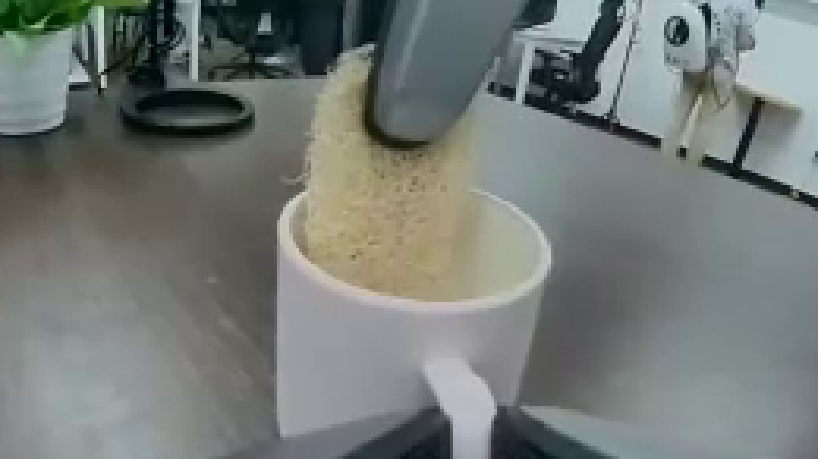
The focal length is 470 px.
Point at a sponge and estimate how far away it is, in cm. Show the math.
Position in the image: (382, 212)
Edge pixels: (306, 167), (472, 178)
Size in pixels = √((472 − 306)² + (178 − 167)²) = 166 px
Physical size ≈ 5.1 cm
Depth = focal length × physical size ÷ size in pixels = 470 × 5.1 ÷ 166 = 14.4 cm
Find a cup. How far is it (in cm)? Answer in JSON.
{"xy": [353, 350], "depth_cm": 12.6}
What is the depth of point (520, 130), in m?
0.651
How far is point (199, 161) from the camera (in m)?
0.374
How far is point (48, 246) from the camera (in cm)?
22.7
